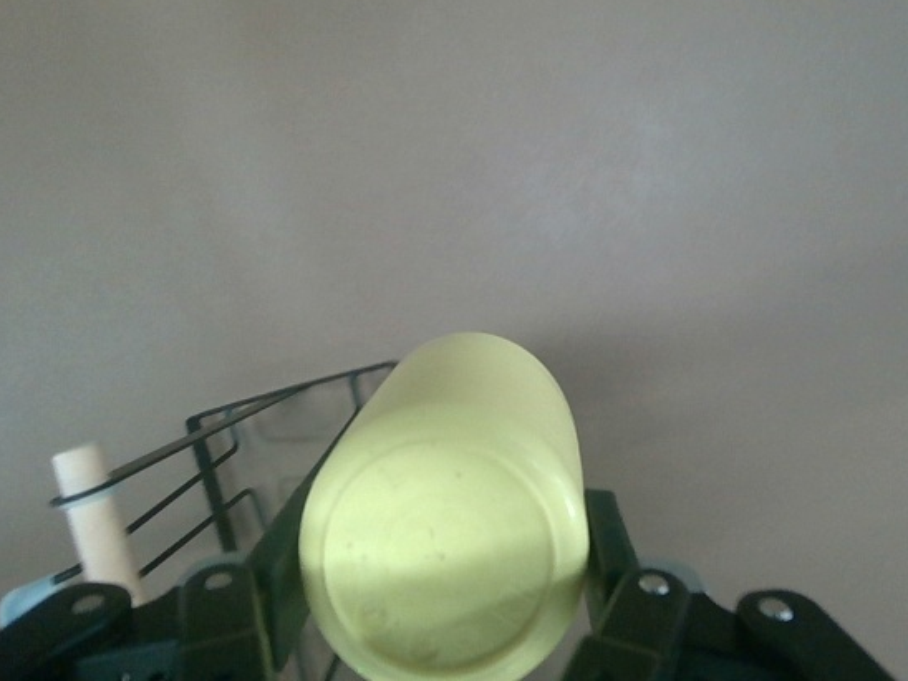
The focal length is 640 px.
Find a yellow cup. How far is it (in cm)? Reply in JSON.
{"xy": [443, 539], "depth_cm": 12.0}
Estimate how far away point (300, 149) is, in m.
0.37
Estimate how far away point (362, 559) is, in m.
0.12
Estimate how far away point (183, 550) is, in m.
0.39
